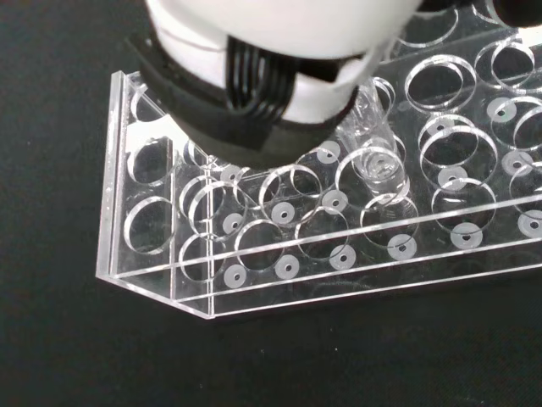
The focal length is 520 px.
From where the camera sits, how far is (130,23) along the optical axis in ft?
1.06

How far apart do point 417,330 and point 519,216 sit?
5.8 centimetres

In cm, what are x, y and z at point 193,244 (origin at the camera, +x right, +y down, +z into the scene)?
(-3.5, 1.8, 22.5)

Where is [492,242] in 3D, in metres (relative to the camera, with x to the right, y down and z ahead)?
(0.083, 0.015, 0.198)

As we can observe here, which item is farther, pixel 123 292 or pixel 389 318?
pixel 123 292

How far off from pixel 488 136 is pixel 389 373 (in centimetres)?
10.2

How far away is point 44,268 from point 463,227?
0.21 meters

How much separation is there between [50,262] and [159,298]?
0.11m

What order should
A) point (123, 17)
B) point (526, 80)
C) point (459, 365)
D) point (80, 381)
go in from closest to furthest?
point (459, 365)
point (526, 80)
point (80, 381)
point (123, 17)

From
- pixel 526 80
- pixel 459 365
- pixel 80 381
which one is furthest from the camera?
pixel 80 381

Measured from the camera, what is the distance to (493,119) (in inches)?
8.40

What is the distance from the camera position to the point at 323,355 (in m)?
0.20

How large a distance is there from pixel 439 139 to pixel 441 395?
0.10 meters

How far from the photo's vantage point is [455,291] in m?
0.20

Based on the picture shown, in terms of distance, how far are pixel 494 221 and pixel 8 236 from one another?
0.25 m

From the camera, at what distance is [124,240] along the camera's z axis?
17.1cm

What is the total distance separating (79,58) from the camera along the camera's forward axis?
328 millimetres

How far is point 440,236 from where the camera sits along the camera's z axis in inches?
8.07

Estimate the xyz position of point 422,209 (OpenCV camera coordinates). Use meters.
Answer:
(0.060, 0.002, 0.211)

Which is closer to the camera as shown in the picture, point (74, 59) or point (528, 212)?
point (528, 212)

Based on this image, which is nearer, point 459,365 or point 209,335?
point 459,365

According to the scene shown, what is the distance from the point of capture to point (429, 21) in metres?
0.24

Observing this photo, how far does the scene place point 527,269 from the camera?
0.19 m
